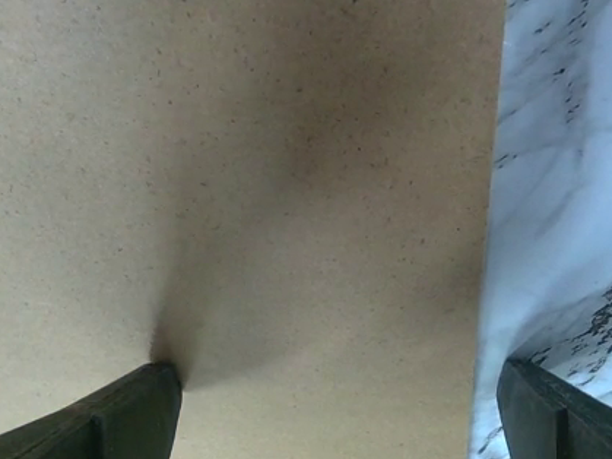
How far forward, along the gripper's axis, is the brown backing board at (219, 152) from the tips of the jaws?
0.5 cm
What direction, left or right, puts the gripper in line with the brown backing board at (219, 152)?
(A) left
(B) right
A
